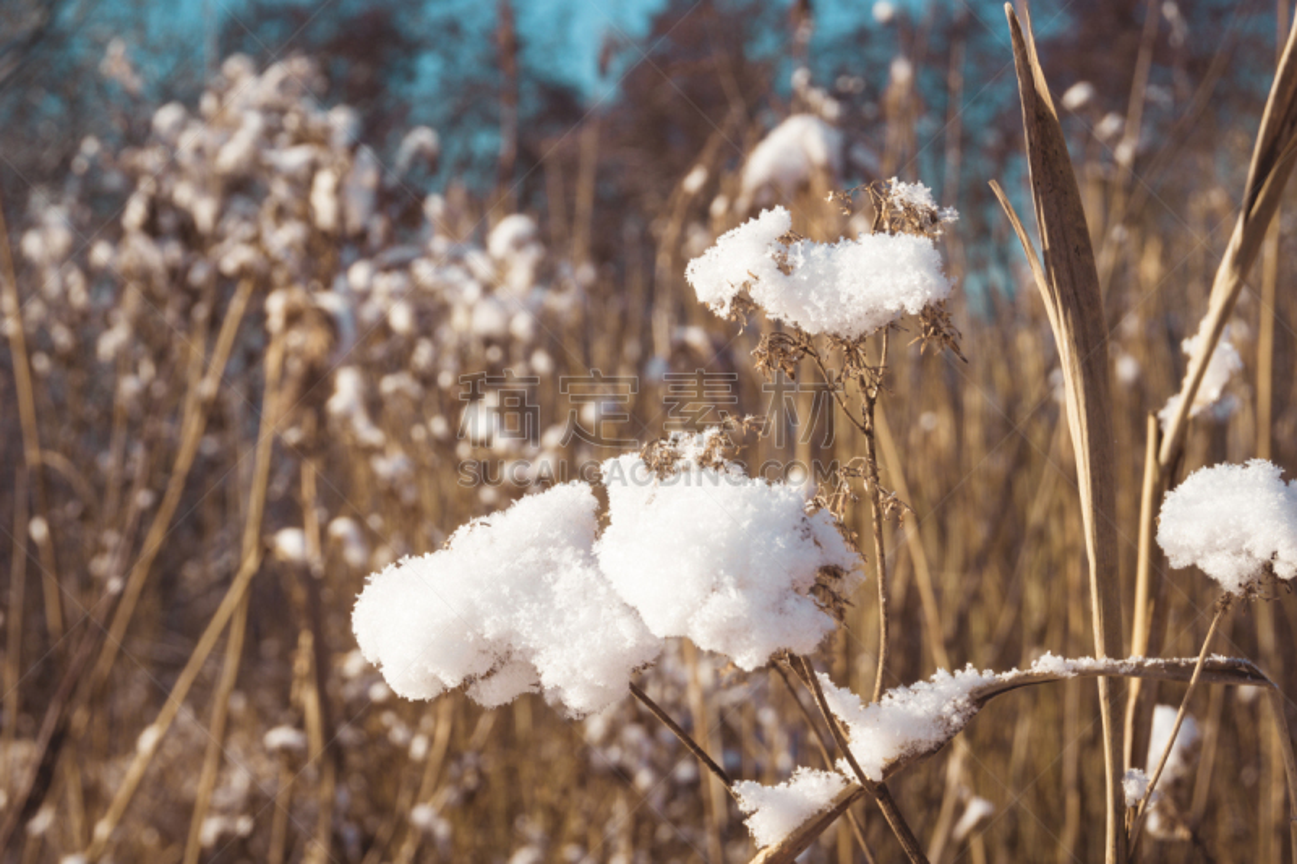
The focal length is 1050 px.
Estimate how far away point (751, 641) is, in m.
0.207
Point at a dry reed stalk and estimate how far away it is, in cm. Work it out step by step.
Pixel: (1048, 678)
Edges: (751, 863), (1262, 673)
Size in pixels = sqrt((1262 - 751)**2 + (863 - 673)**2) = 545 px
True size ~ 11.2 cm
Depth = focal length * true size / size in pixels = 1050 * 11.2 / 545 = 21.6 cm
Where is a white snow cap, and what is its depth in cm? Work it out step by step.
Pixel: (508, 613)
Edges: (352, 623), (634, 613)
Size in pixels = sqrt((634 - 352)**2 + (623 - 613)**2) = 282 px
True size ~ 6.2 cm
Depth = focal length * true size / size in pixels = 1050 * 6.2 / 282 = 23.1 cm
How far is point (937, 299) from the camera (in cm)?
22.5
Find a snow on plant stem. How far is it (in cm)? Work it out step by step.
Pixel: (610, 585)
Edges: (357, 639), (838, 532)
Size in pixels = sqrt((838 - 357)**2 + (639 - 532)**2) = 493 px
True size ~ 10.6 cm
Depth = focal length * true size / size in pixels = 1050 * 10.6 / 493 = 22.6 cm
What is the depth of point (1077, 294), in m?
0.223
